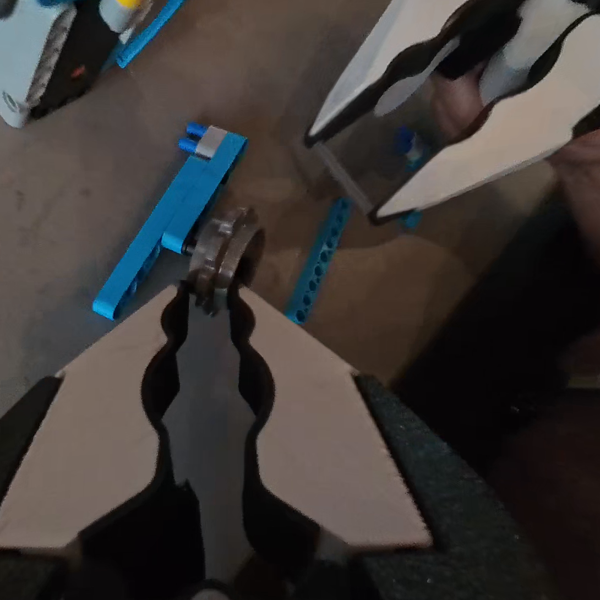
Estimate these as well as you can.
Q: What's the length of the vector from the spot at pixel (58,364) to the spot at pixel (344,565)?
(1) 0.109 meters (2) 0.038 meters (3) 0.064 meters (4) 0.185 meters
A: 1
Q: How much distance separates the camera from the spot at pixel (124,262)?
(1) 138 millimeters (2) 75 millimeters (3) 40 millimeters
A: 1
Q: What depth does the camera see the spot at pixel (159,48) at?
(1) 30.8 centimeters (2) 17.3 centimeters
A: 2
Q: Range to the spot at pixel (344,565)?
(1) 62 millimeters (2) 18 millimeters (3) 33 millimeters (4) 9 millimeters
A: 1
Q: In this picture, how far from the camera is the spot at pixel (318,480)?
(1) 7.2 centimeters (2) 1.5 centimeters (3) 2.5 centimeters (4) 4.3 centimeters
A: 1
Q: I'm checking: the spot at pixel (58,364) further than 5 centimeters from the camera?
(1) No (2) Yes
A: 2
